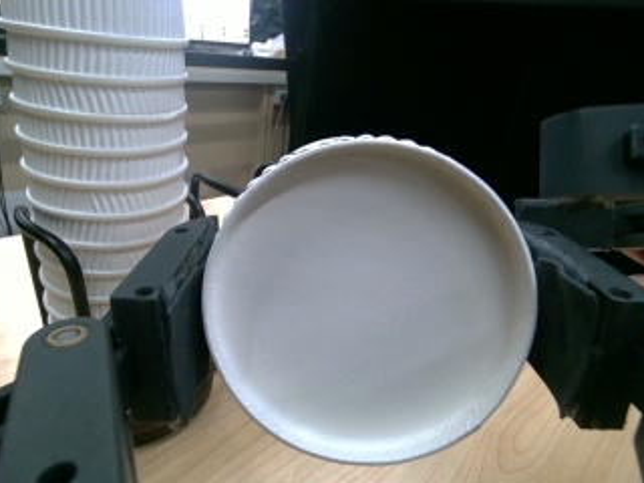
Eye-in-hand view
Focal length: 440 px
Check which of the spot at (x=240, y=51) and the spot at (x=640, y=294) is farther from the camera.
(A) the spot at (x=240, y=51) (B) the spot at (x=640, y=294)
A
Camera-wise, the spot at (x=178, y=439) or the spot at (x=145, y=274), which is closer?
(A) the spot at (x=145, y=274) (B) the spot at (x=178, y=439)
A
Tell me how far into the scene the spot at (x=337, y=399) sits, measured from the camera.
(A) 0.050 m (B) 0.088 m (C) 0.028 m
B
